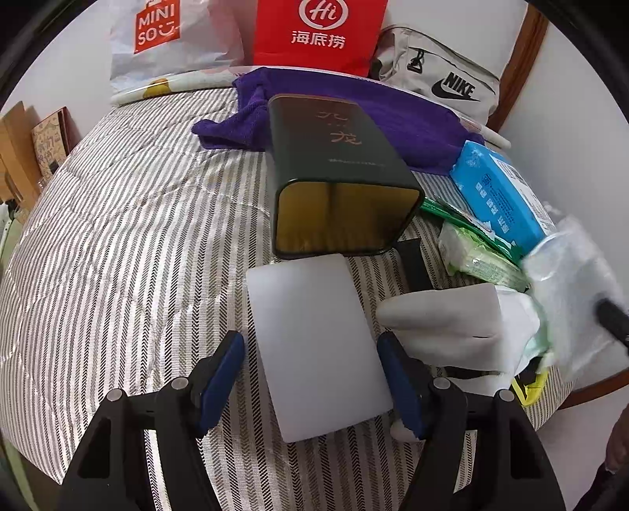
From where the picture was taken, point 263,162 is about 19.6 centimeters away.
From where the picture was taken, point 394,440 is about 10.6 centimeters away.
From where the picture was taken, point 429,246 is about 17.8 centimeters away.
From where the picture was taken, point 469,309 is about 9.5 centimeters away.
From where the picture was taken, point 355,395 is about 9.2 centimeters away.
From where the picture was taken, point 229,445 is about 9.3 centimeters away.
